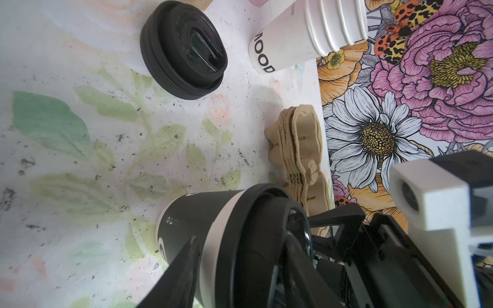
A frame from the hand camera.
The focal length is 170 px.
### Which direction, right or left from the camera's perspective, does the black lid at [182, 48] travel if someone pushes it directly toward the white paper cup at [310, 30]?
right

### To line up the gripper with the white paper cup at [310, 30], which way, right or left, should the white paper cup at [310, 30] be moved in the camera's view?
left

